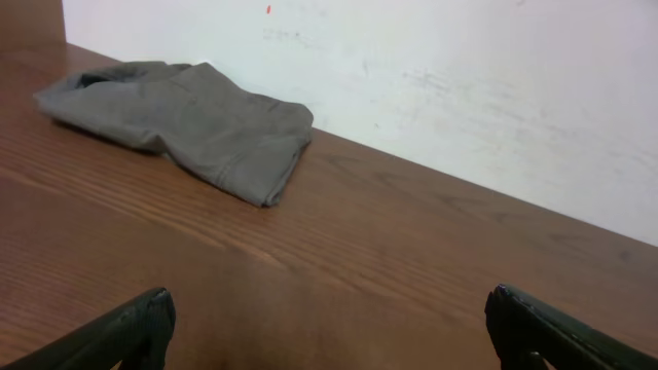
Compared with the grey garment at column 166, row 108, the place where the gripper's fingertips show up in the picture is lower.
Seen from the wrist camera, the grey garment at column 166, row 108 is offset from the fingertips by 21.1cm to the left.
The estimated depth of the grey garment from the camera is 42.4cm.
